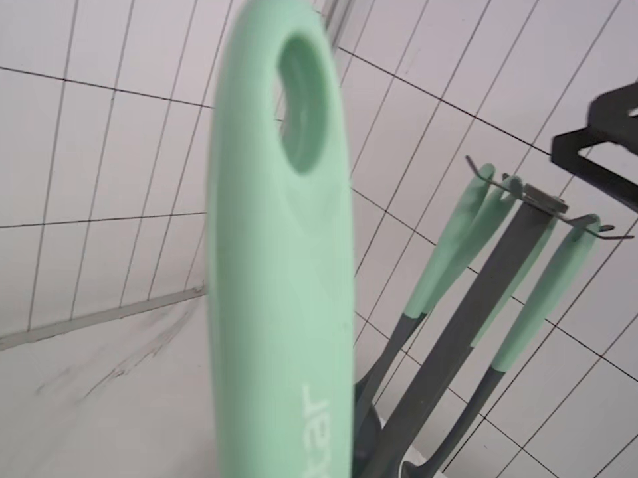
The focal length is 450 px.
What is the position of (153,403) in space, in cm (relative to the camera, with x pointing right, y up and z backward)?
(-20.2, -19.0, -51.7)

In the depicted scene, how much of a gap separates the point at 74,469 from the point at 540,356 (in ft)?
1.857

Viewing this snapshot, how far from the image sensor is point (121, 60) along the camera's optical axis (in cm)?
50.7

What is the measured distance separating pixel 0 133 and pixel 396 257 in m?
0.525

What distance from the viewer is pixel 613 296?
21.76 inches

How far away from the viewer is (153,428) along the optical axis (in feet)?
1.606

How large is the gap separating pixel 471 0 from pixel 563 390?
1.587 feet

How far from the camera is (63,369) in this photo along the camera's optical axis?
0.499 m

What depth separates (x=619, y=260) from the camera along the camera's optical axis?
0.548 m

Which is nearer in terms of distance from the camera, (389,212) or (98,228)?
(98,228)

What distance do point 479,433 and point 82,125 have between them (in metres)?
0.648

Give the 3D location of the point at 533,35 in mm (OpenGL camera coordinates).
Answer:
(255, 227, -579)

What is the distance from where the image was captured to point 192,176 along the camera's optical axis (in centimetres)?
70.0

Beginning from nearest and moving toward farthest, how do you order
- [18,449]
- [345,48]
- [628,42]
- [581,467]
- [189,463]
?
[18,449], [189,463], [628,42], [581,467], [345,48]

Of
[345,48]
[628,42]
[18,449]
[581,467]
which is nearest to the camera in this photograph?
[18,449]

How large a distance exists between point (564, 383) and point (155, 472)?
20.06 inches

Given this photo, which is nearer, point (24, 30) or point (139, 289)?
point (24, 30)

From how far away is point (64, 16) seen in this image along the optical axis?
17.14 inches

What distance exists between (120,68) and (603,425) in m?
0.706

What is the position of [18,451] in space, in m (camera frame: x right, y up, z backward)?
(-0.292, -0.194, -0.400)

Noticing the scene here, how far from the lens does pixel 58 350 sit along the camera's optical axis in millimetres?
520

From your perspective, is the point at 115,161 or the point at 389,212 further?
the point at 389,212

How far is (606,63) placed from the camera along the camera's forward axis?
544mm
